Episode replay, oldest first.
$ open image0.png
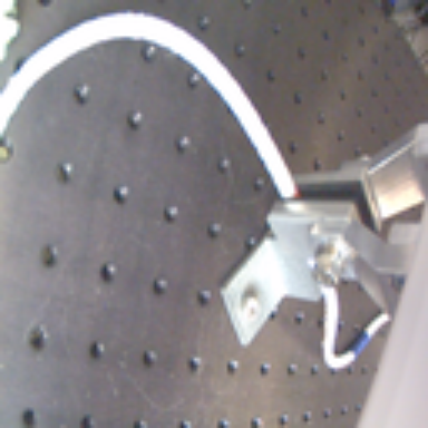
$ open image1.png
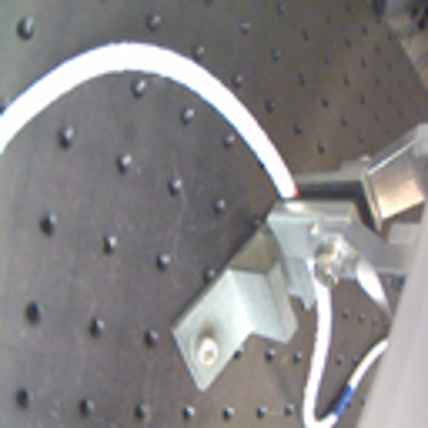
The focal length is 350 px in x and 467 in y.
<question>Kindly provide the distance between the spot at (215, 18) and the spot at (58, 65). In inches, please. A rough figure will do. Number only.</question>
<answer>3</answer>
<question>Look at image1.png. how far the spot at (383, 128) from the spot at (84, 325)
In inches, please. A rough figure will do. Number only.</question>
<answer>10</answer>
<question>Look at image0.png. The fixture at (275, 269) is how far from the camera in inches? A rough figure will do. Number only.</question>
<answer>8</answer>
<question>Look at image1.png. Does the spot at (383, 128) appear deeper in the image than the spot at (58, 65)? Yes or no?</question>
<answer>yes</answer>
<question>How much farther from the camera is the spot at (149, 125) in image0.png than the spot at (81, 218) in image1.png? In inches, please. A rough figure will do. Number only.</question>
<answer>1</answer>
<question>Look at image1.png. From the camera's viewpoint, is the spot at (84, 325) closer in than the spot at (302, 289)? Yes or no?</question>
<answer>yes</answer>
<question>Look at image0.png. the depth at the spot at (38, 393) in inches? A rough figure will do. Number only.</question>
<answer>5</answer>
